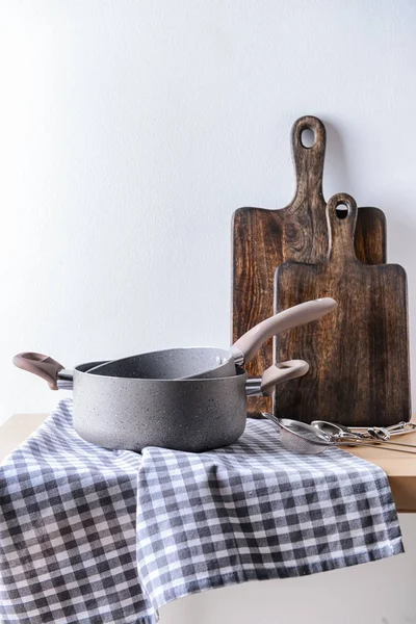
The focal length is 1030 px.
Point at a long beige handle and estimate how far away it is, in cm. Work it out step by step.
Position in the image: (280, 327)
Opposite edges: (232, 353), (332, 299)
Size in the image = √((332 - 232)² + (353 - 299)²) = 114 px
Physical size ≈ 15.4 cm
Depth = focal length × physical size / size in the image = 1030 × 15.4 / 114 = 139.1 cm
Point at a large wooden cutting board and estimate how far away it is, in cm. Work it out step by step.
Position in the image: (288, 243)
Opposite edges: (249, 410), (323, 127)
Size in the image = √((323 - 249)² + (410 - 127)²) = 293 px
Physical size ≈ 44.7 cm
Depth = focal length × physical size / size in the image = 1030 × 44.7 / 293 = 157.1 cm
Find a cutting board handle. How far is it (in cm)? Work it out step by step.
Position in the image: (309, 160)
Opposite edges: (308, 115), (310, 205)
Size in the image = √((310 - 308)² + (205 - 115)²) = 90 px
Physical size ≈ 13.7 cm
Depth = focal length × physical size / size in the image = 1030 × 13.7 / 90 = 156.8 cm
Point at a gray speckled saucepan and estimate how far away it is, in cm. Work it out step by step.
Position in the image: (159, 405)
Opposite edges: (14, 361), (303, 373)
Size in the image = √((303 - 14)² + (373 - 361)²) = 289 px
Physical size ≈ 36.0 cm
Depth = focal length × physical size / size in the image = 1030 × 36.0 / 289 = 128.3 cm
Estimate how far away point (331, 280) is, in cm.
151.5
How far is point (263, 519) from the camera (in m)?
1.196
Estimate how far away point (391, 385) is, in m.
1.488
